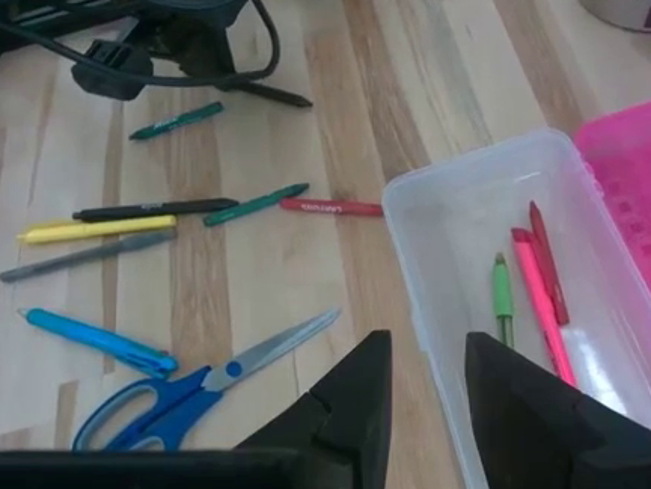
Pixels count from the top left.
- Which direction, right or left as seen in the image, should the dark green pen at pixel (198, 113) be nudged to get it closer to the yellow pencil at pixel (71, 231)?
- Left
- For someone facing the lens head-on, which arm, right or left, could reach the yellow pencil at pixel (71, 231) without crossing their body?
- Right
